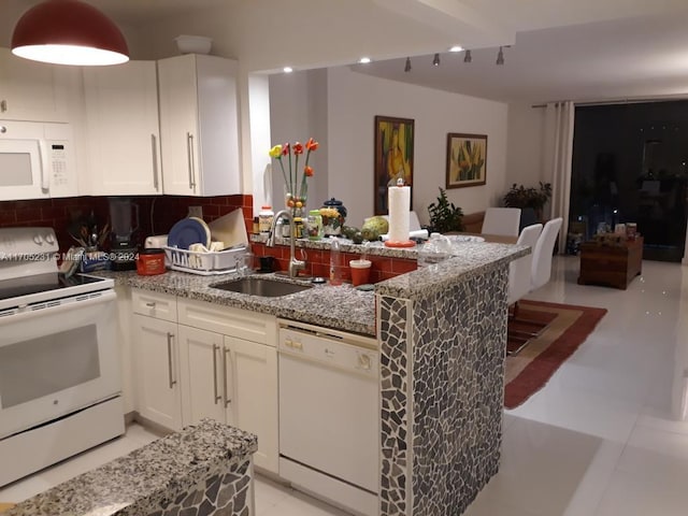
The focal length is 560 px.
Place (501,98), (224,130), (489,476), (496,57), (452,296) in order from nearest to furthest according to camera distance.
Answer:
(452,296), (489,476), (224,130), (496,57), (501,98)

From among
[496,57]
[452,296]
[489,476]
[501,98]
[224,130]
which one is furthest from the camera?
[501,98]

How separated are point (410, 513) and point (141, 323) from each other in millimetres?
1876

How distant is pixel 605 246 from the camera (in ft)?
22.7

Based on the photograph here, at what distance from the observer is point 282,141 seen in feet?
16.2

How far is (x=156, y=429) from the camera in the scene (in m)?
3.30

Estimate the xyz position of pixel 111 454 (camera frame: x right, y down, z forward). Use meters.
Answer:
(-1.27, 1.07, 3.05)

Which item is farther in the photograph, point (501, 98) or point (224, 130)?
point (501, 98)

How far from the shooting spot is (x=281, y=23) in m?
3.25

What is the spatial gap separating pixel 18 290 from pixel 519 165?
8538 mm

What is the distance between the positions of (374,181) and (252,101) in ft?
9.34

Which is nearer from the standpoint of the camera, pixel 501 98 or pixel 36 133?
pixel 36 133

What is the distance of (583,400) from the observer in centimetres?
368

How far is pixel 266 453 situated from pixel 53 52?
2000mm

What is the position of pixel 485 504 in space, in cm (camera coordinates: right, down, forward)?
(66, 115, 261)

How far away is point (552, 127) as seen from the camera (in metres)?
9.25

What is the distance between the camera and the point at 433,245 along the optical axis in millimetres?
2906

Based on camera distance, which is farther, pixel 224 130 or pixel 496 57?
pixel 496 57

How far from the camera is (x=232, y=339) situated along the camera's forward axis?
2734 mm

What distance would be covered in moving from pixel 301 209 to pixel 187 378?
115 cm

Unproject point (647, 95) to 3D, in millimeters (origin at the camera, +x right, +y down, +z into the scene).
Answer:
(4517, -2423, 8289)

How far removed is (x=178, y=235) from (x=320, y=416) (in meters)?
1.66

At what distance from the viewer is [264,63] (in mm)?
3330
